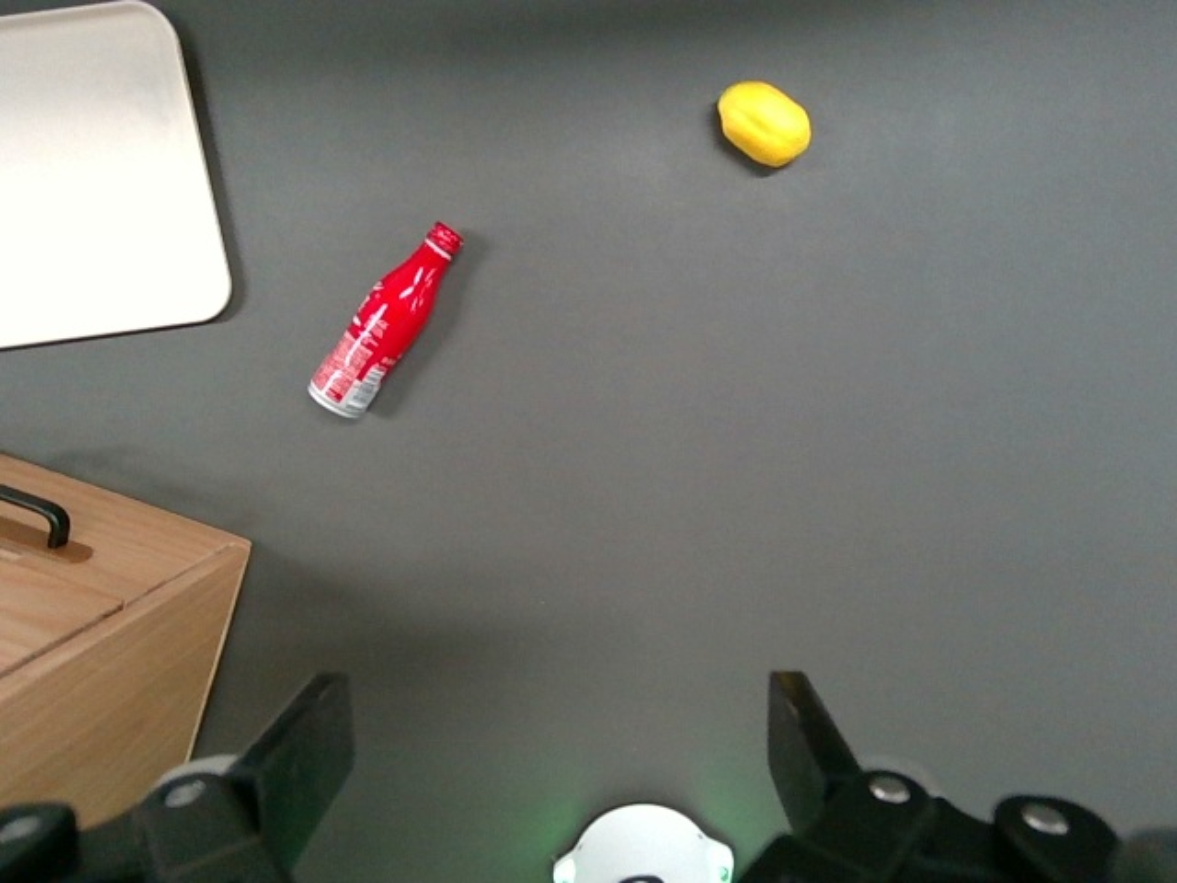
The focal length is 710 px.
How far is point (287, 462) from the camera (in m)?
0.670
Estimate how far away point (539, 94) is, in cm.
61.4
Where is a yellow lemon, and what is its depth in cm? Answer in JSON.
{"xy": [765, 124], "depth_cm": 57.2}
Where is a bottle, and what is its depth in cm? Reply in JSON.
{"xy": [394, 311], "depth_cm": 60.4}
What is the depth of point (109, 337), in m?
0.649
